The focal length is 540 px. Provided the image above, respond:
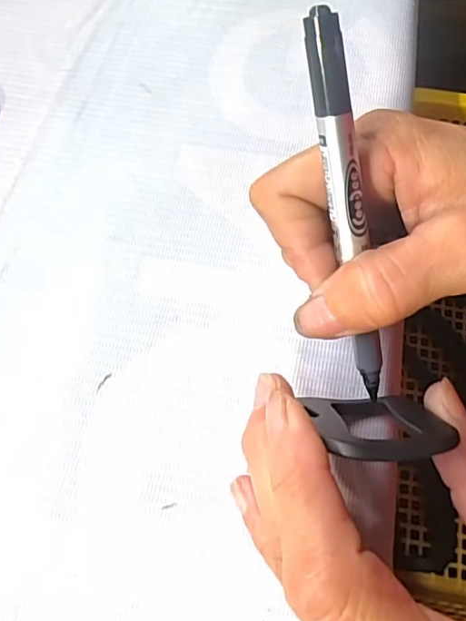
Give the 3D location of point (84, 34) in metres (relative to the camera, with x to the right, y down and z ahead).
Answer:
(-0.078, -0.144, 0.267)

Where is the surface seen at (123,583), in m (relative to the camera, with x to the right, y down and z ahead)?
(-0.033, 0.082, 0.187)

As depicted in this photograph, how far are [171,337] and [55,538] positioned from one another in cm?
7.2

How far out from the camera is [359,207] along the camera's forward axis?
5.83 inches

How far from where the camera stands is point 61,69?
260 mm

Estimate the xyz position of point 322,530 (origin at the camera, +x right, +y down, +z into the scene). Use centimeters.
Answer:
(1.9, 4.5, 12.2)

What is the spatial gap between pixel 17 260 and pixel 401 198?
158 millimetres

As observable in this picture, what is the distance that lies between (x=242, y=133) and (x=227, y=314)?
85 millimetres

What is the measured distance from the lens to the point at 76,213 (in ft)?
0.760

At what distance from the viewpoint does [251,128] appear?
236 millimetres

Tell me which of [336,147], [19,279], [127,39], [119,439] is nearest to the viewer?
[336,147]

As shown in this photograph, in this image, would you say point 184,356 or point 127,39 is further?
point 127,39

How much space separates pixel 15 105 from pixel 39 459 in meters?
0.163

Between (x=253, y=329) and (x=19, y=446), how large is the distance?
90 mm

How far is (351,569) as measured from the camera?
118 mm

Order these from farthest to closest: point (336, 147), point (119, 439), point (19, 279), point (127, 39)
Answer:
point (127, 39), point (19, 279), point (119, 439), point (336, 147)

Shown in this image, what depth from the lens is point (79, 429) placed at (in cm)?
20.4

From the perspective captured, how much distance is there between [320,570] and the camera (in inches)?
4.59

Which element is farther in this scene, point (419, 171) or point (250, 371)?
point (250, 371)

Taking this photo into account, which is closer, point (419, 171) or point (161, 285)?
point (419, 171)

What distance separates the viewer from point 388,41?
0.801 feet

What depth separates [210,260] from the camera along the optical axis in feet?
0.720

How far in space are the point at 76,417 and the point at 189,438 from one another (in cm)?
4.1
